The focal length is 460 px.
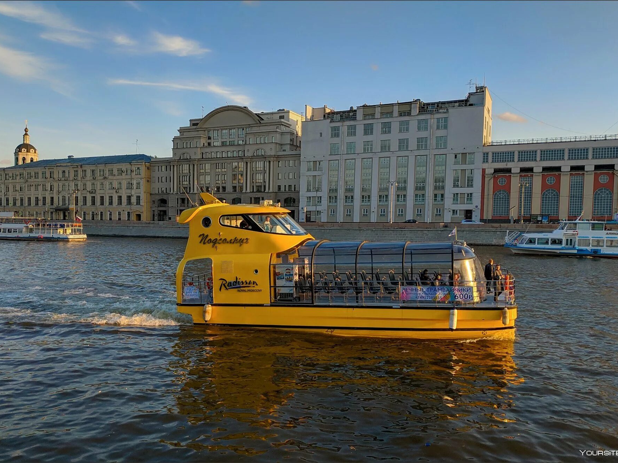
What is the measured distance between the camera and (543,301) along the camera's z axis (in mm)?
27225

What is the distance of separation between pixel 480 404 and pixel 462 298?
5.12 m

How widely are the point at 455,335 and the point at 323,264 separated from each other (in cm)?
569

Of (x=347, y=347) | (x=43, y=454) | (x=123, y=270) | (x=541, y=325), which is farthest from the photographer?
(x=123, y=270)

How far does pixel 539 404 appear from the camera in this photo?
12797 millimetres

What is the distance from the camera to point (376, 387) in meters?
13.6

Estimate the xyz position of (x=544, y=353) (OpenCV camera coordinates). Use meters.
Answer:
(8.65, 4.49, 17.11)

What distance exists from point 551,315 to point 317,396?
16.1 metres

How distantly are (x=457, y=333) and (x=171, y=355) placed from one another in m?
10.5

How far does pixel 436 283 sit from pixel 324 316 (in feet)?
14.6

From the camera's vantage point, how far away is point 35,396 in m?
12.6

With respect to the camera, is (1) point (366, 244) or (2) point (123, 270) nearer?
(1) point (366, 244)

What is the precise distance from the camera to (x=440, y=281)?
17657mm

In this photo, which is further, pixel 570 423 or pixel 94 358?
pixel 94 358

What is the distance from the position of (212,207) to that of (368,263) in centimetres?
745

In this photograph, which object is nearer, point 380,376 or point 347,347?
point 380,376

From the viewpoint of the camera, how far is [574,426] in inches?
457

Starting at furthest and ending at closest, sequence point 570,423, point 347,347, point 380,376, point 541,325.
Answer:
point 541,325 → point 347,347 → point 380,376 → point 570,423

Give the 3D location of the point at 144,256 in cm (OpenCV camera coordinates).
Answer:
(-1897, 293, 5275)

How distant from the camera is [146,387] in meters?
13.4

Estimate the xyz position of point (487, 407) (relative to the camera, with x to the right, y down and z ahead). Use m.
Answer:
(4.81, 4.74, 12.51)

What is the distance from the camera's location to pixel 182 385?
13.6 metres

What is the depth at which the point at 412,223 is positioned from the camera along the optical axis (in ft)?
260
